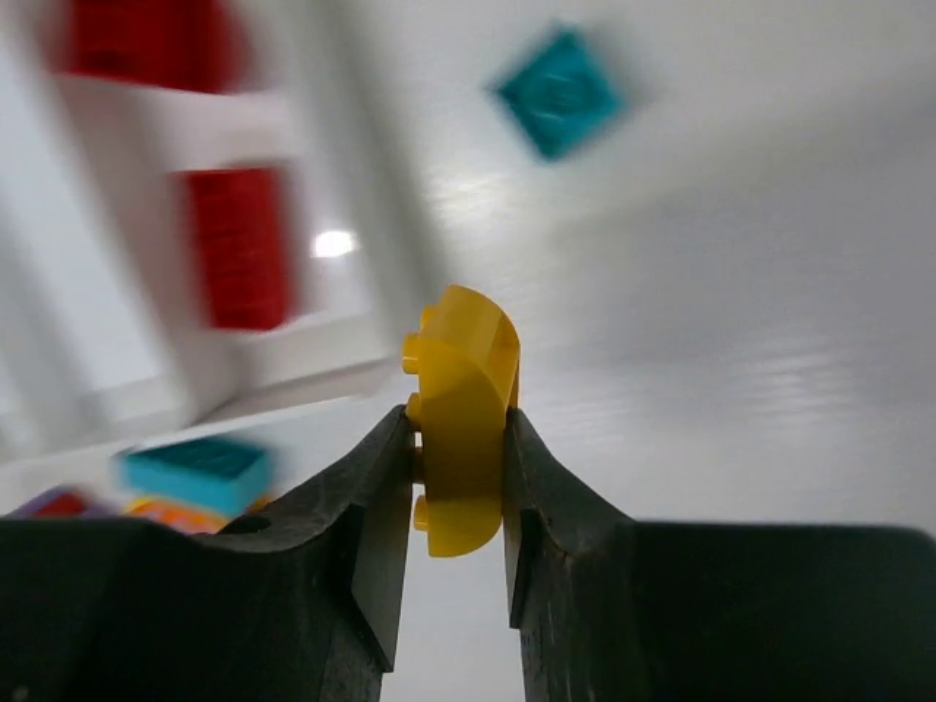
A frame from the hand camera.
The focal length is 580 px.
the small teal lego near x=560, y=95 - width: 3 centimetres
